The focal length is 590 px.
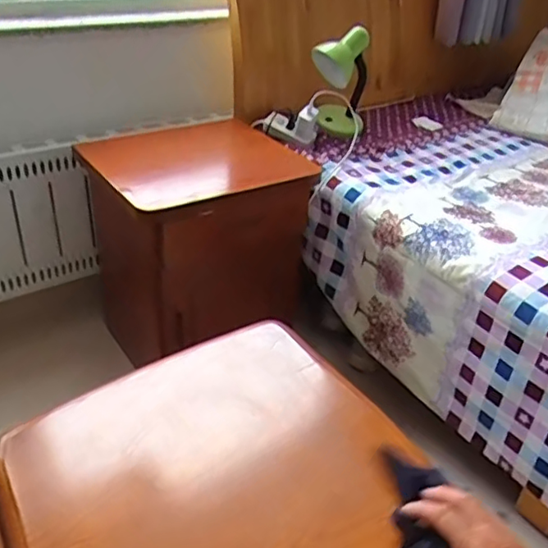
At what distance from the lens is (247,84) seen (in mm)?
1391

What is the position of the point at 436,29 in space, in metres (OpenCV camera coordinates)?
(0.467, -0.703, 1.684)

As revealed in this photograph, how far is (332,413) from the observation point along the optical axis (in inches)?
26.86

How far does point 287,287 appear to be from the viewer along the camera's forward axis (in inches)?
51.03

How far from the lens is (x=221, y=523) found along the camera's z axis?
0.571 metres

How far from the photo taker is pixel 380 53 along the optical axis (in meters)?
1.661

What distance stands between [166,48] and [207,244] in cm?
52.7

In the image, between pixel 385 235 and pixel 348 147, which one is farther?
pixel 348 147

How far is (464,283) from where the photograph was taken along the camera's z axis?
101.0 centimetres

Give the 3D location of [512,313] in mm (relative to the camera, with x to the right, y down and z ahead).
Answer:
(387, 65, 952)

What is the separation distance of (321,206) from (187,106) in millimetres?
414

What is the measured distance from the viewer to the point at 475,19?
1.561 metres

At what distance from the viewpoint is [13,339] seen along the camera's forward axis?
162.8cm

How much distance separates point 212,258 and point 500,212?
1.902 ft

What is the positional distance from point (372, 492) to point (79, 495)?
0.971ft

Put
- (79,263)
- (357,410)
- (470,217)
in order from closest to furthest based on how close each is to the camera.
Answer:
(357,410)
(470,217)
(79,263)

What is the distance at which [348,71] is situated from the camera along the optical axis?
132.5 centimetres

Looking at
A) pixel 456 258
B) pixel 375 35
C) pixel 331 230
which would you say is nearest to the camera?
pixel 456 258

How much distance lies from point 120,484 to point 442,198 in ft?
2.830

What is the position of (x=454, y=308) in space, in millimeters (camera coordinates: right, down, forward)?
(321, 60, 1043)

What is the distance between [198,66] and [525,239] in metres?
0.809

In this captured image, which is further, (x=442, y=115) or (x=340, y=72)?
(x=442, y=115)

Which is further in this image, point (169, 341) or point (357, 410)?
point (169, 341)
